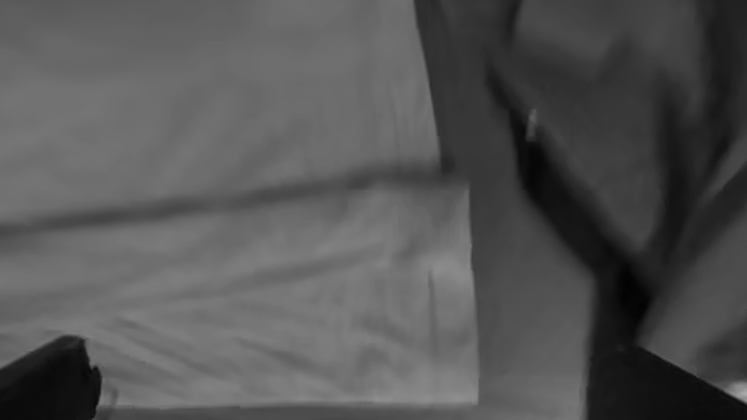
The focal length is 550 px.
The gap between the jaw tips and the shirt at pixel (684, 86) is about 209 mm.
